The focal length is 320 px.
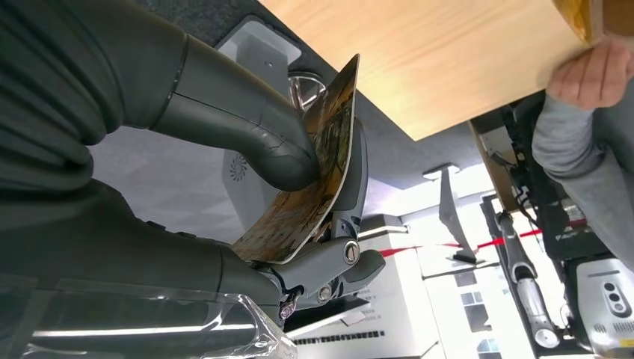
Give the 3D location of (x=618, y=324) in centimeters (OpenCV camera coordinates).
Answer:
(123.6, 57.8, 130.8)

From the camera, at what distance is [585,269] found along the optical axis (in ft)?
4.609

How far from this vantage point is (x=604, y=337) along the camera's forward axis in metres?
1.330

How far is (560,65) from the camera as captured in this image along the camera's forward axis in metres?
0.397

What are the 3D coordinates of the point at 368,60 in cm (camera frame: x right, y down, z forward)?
(5.2, -12.1, 31.7)

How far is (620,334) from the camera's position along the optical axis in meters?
1.302

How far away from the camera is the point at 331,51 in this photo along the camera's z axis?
0.963 ft

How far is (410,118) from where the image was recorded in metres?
0.461

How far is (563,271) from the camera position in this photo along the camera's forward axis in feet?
4.826

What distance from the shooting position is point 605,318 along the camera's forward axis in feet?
4.375

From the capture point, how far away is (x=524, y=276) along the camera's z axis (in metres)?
1.570
